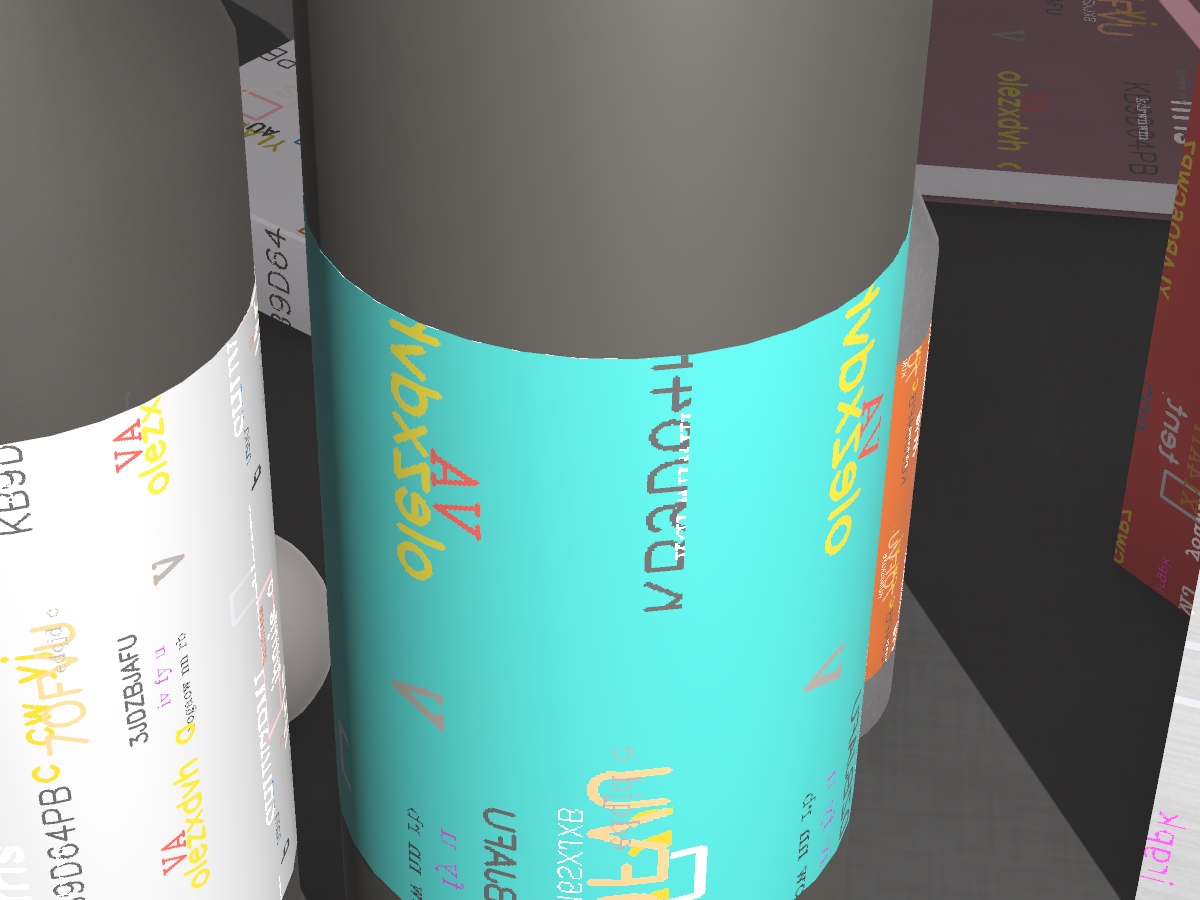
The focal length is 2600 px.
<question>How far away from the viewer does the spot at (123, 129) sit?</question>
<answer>319 mm</answer>
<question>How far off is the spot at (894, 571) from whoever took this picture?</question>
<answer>493 mm</answer>
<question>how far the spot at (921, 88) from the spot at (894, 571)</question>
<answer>157 mm</answer>
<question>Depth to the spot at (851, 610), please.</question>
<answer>396 mm</answer>
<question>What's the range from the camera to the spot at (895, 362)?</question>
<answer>382 mm</answer>
